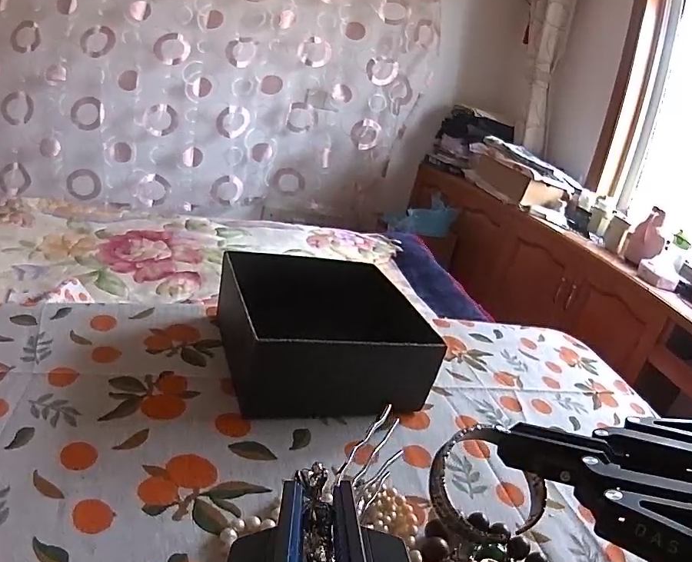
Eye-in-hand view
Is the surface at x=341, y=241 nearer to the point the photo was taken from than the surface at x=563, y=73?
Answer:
yes
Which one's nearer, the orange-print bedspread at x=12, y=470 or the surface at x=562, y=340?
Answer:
the orange-print bedspread at x=12, y=470
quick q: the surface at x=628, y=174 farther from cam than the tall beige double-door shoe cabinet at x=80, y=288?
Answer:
I don't see the tall beige double-door shoe cabinet anywhere in the frame.
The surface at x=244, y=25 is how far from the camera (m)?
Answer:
about 1.82 m
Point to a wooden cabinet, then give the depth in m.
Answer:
x=566, y=271, 1.56 m
